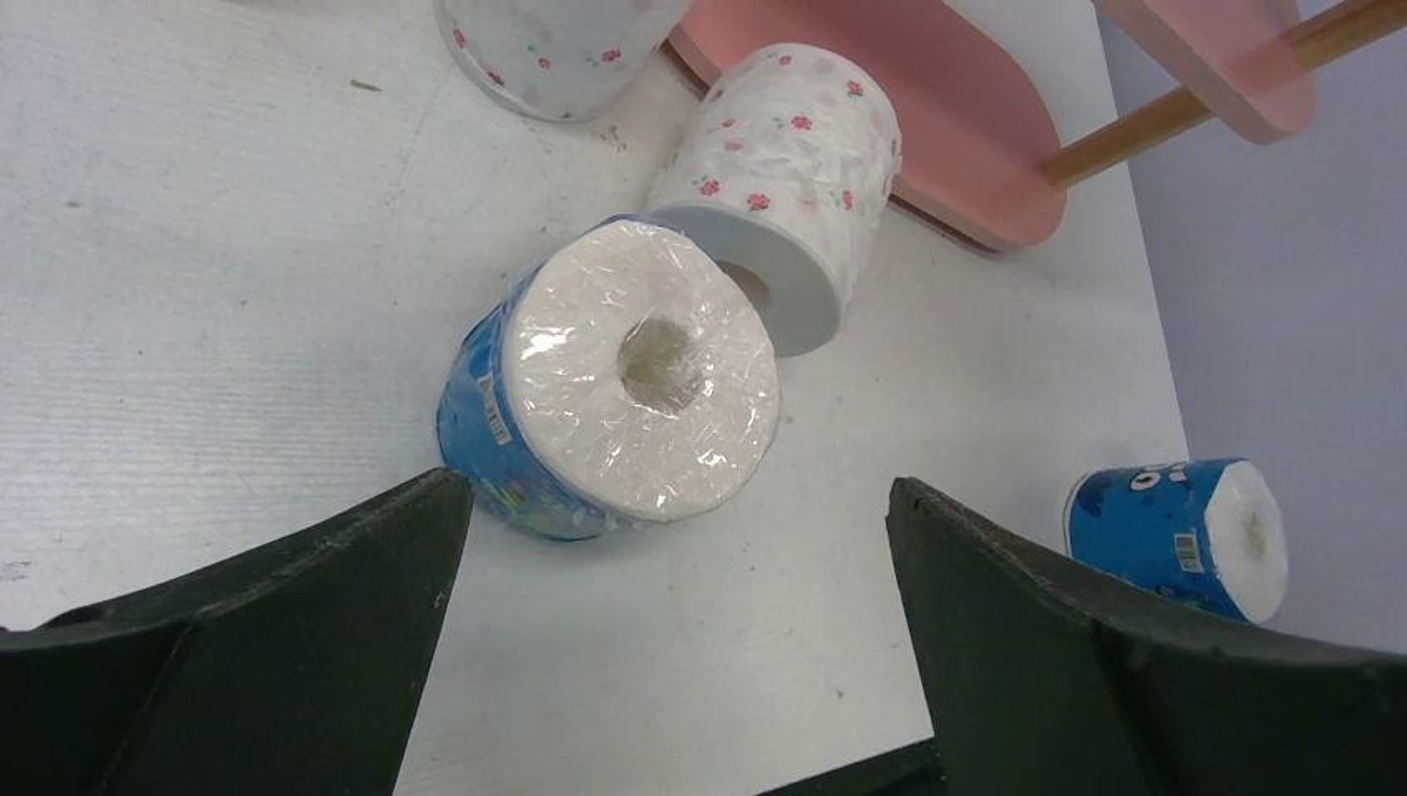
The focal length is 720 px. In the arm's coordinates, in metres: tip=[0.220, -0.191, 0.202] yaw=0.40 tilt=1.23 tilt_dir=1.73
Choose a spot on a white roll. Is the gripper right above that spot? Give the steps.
White roll: at (555, 53)
Where the gripper would land: (442, 547)
Offset right in the image ~ 0.014 m
Offset up in the image ~ 0.217 m
Image right, in the arm's axes = (cos(yaw), sin(yaw)) = (cos(0.40), sin(0.40)) = (0.921, 0.389)
Image up, in the arm's axes = (-sin(yaw), cos(yaw)) = (-0.389, 0.921)
Move = offset right * image right + offset up * image up = 0.014 * (0.921, 0.389) + 0.217 * (-0.389, 0.921) = (-0.072, 0.205) m
Goal = tip + move = (0.220, -0.191) + (-0.072, 0.205) = (0.148, 0.014) m
Distance to move = sqrt((-0.072)**2 + 0.205**2) = 0.217 m
Lined up (within 0.02 m)? 0.217 >= 0.02, so no
